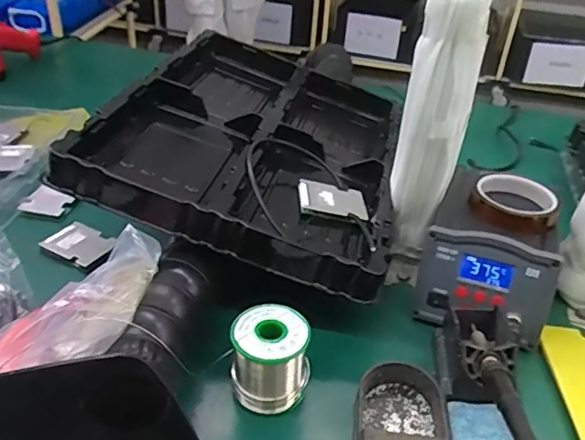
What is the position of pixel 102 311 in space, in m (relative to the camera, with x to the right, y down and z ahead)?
(-0.150, 0.072, 0.435)

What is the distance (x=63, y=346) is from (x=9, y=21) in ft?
3.905

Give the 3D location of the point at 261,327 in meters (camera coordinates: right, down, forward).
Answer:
(-0.027, 0.094, 0.480)

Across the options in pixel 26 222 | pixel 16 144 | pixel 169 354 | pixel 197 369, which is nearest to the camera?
pixel 169 354

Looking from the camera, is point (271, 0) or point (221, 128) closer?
point (221, 128)

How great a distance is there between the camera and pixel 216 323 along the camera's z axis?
0.524m

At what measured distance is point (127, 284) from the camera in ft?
1.497

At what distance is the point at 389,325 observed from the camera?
0.593 meters

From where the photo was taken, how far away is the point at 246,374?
0.496m

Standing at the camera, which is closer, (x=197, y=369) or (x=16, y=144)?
(x=197, y=369)

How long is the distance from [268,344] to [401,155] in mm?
256

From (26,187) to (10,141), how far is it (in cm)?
14.7

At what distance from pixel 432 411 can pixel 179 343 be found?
0.231 meters

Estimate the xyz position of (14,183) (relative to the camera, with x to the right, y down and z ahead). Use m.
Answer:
(-0.368, -0.049, 0.729)

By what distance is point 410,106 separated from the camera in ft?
1.854

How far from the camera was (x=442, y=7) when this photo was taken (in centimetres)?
50.7

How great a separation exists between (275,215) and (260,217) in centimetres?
2.0

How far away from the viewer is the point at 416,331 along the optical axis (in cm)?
58.8

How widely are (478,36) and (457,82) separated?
0.147 feet

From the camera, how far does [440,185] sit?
0.603m

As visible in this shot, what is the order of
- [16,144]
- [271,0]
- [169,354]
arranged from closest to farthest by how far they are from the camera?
[169,354] → [16,144] → [271,0]

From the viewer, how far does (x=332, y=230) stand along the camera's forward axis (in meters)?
0.609

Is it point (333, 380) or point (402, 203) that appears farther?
point (402, 203)
